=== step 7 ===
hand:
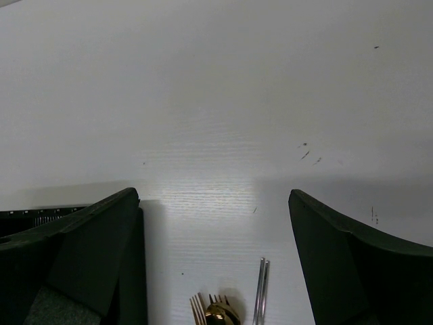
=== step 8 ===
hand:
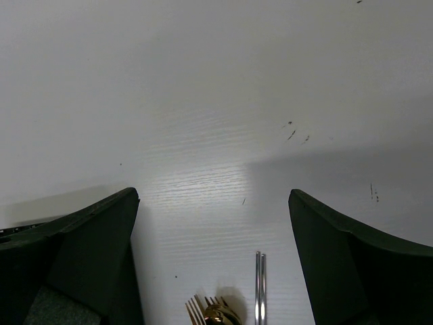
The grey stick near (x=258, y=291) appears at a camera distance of 0.265m.
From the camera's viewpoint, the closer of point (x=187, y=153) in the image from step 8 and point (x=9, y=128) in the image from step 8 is point (x=187, y=153) in the image from step 8.
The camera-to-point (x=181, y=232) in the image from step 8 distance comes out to 0.292m.
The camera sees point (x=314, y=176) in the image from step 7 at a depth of 0.278m.
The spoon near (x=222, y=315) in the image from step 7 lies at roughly 0.270m from the camera.
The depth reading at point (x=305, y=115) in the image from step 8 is 0.250m.
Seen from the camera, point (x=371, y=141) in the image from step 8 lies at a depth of 0.233m.
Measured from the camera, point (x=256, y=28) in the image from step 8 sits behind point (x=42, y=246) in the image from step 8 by 0.194m.
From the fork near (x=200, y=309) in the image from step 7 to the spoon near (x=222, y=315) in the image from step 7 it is 0.042m.
